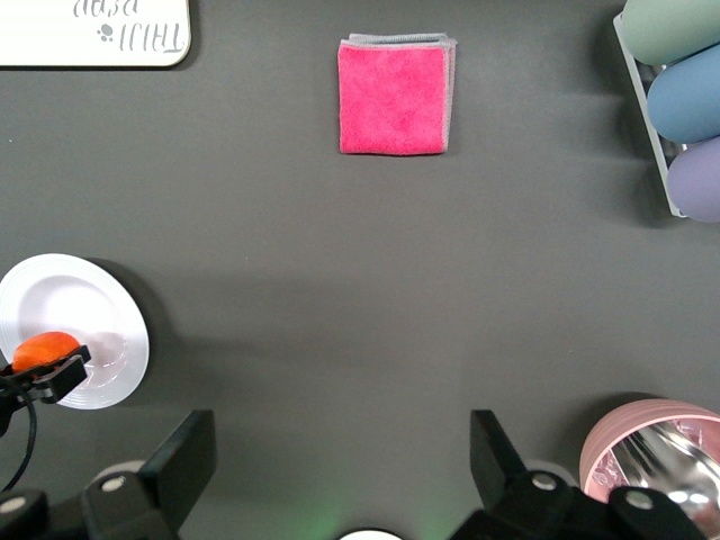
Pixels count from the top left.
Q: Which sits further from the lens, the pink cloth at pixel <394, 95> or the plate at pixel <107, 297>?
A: The plate lies farther out.
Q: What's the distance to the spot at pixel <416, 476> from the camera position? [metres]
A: Estimated at 0.588 m.
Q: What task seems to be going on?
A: Handling an orange object at a plate
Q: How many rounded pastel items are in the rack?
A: There are three rounded pastel items in the rack.
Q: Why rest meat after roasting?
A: Resting lets the juices settle back into the meat so it stays moist when cut.
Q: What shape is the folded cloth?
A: Roughly square
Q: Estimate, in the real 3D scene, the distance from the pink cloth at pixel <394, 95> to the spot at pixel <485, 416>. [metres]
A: Approximately 0.405 m.
